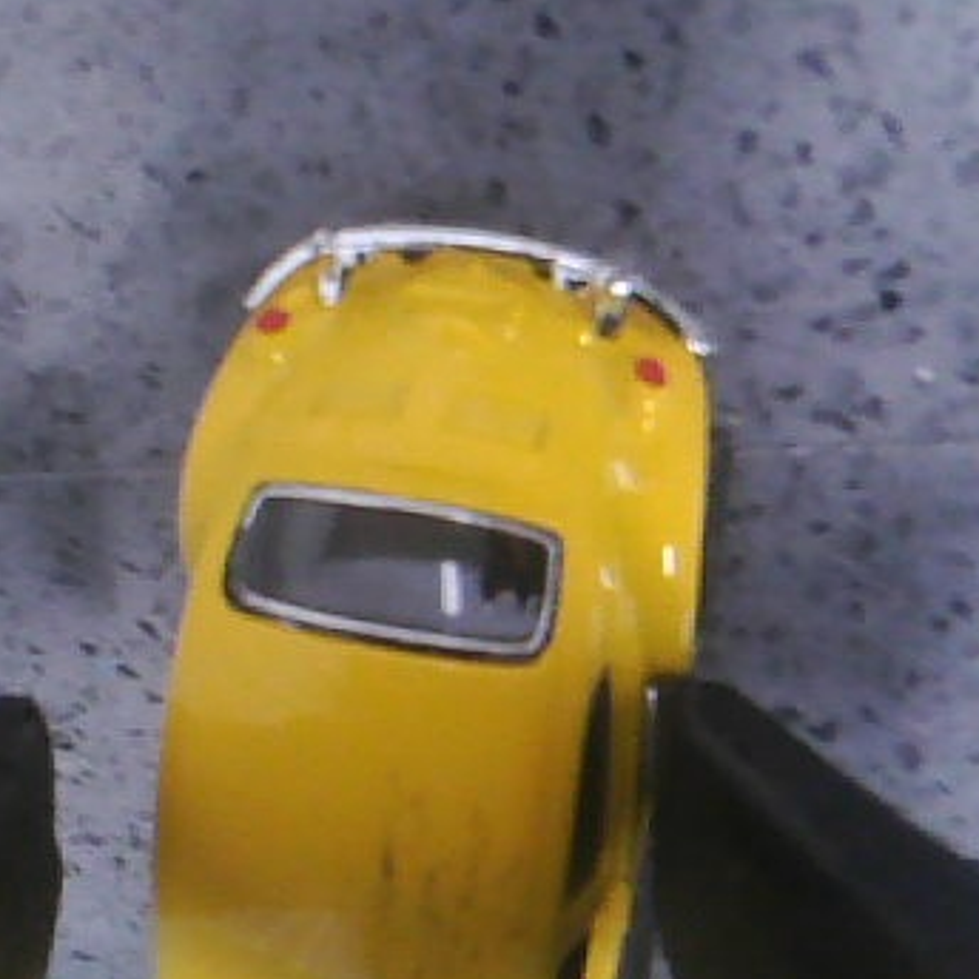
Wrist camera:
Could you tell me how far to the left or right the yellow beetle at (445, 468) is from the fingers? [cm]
0.8 cm right.
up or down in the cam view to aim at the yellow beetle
Up.
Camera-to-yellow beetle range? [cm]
~10.9 cm.
